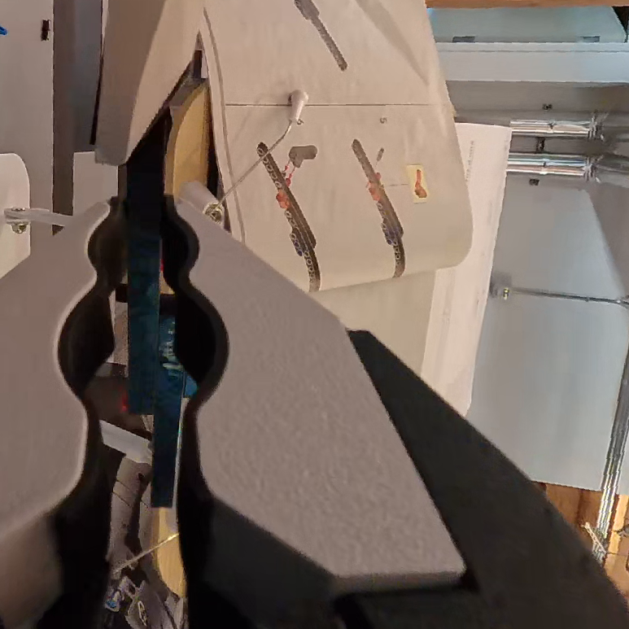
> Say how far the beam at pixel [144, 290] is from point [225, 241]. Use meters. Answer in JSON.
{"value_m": 0.029}
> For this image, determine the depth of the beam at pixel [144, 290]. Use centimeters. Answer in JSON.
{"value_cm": 13.4}
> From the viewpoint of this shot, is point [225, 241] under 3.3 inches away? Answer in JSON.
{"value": false}
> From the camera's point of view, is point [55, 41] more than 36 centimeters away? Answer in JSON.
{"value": true}
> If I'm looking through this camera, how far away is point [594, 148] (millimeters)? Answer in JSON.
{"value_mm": 4606}
